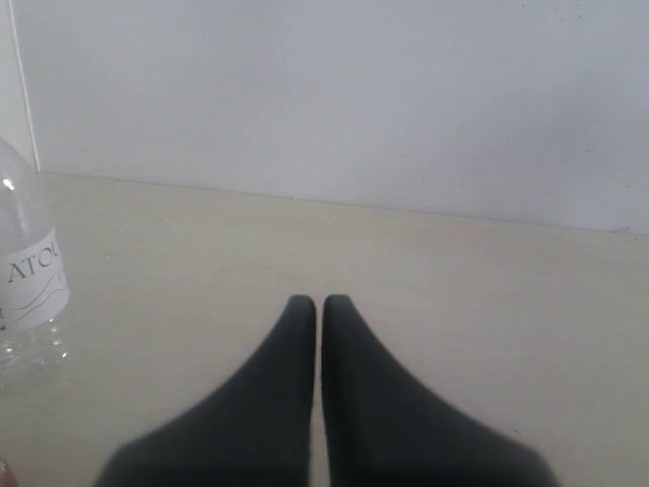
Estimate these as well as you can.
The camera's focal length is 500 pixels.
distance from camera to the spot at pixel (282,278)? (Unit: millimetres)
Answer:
519 mm
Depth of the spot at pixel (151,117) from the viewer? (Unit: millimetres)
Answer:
688 mm
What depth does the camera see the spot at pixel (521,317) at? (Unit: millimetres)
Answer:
490 mm
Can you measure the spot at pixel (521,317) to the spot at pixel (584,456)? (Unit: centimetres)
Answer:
16 cm
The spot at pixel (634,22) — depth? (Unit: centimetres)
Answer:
56 cm
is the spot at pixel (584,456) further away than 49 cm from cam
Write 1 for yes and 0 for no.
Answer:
0
